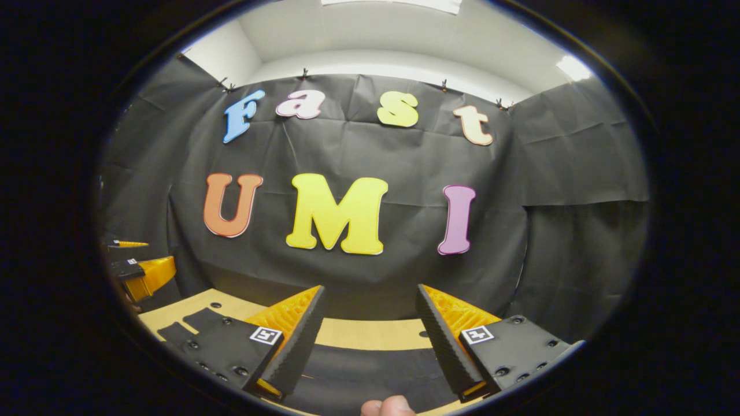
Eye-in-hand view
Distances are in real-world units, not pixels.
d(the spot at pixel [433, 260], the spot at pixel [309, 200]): 58 centimetres
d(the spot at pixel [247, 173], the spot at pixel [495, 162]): 123 centimetres
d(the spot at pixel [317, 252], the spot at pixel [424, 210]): 47 centimetres
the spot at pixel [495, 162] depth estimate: 81 centimetres
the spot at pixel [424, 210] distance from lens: 76 centimetres
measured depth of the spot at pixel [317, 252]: 68 centimetres
